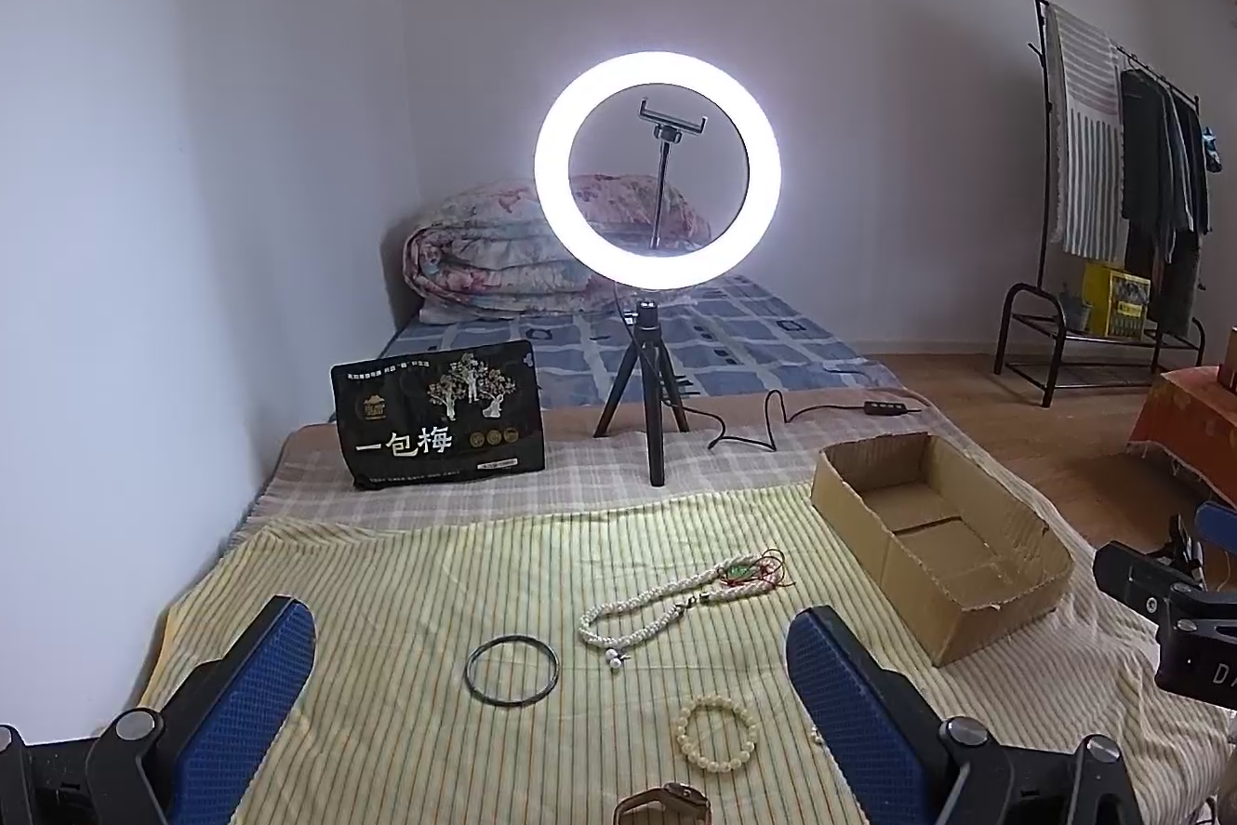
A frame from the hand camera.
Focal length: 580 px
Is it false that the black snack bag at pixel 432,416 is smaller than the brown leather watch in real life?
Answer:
yes
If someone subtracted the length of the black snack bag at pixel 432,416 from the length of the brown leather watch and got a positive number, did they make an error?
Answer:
yes
